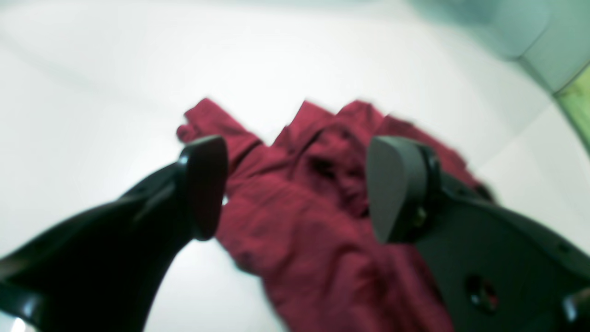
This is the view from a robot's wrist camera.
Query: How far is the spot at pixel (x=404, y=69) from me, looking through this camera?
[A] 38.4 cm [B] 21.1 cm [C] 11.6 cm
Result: A
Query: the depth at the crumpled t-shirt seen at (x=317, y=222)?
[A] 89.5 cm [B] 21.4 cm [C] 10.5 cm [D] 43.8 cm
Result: B
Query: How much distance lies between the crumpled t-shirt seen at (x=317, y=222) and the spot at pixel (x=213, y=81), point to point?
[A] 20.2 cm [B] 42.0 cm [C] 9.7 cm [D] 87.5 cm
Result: A
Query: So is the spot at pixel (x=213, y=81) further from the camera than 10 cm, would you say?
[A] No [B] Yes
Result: B
